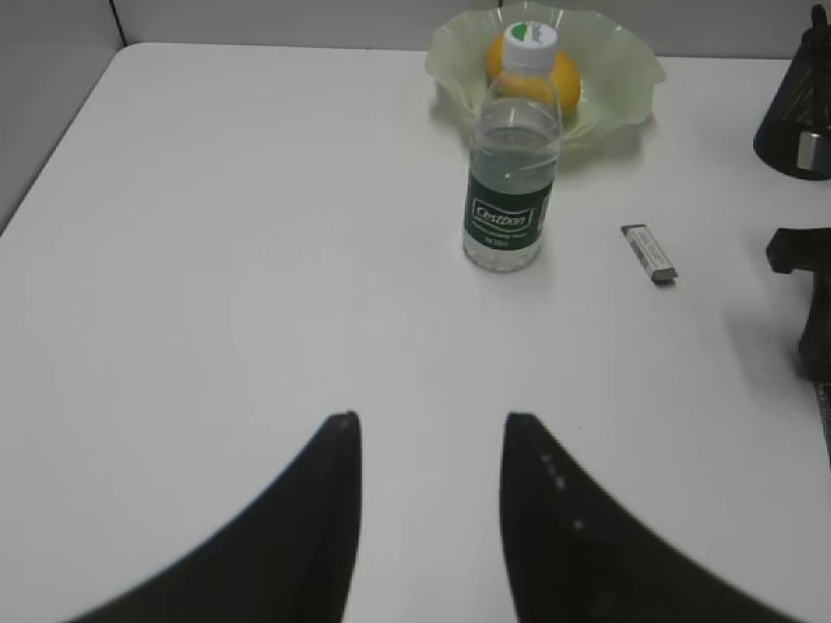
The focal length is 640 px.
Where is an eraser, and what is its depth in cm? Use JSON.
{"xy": [649, 253], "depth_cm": 48.0}
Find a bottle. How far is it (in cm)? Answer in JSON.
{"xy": [513, 170], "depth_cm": 40.7}
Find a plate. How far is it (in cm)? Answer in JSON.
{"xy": [623, 78], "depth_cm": 60.4}
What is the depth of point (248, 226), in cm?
50.1
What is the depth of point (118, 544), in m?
0.338
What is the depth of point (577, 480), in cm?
9.2
